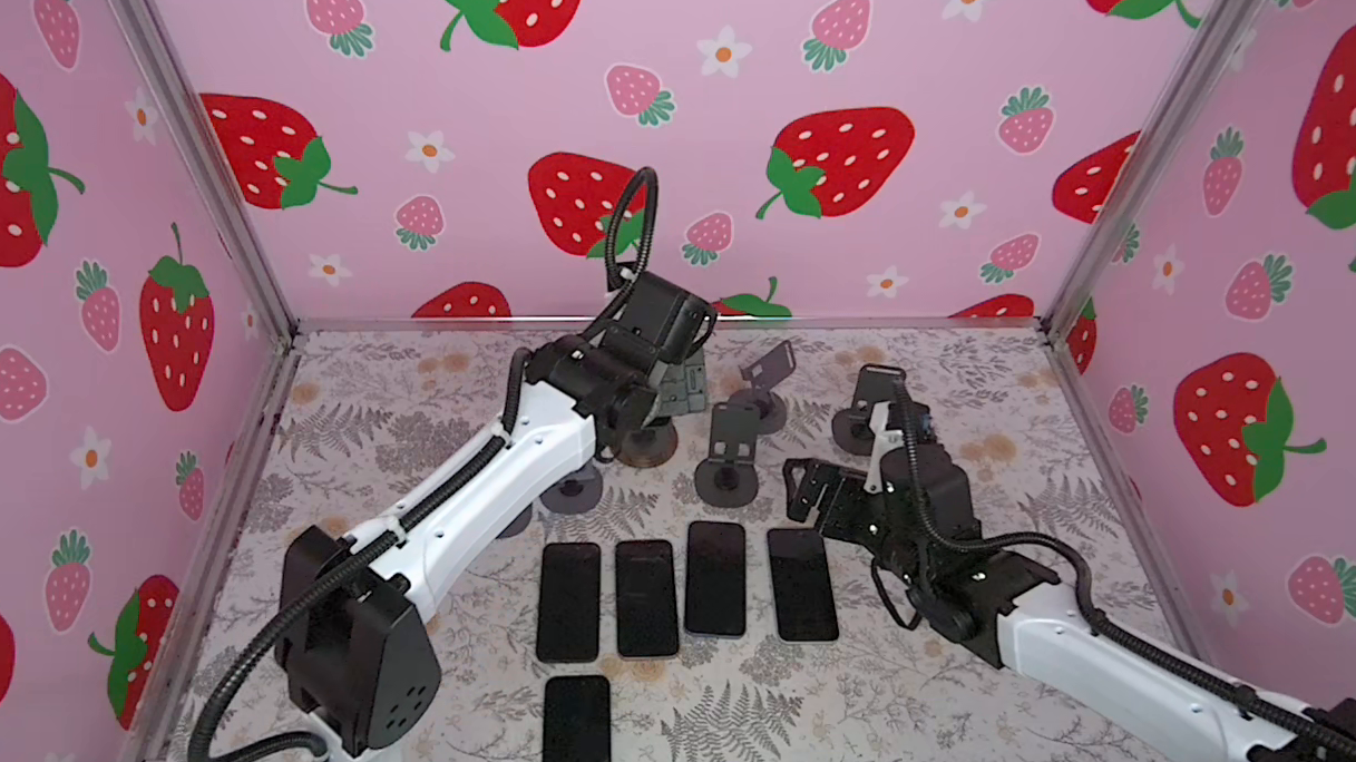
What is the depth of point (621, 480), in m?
1.061
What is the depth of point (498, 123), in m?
1.023
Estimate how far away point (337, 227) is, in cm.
113.0
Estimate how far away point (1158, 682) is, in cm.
50.2
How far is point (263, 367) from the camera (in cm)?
124.1
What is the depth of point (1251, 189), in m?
0.908
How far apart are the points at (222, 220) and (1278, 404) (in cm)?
126.3
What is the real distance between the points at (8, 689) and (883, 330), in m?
1.123
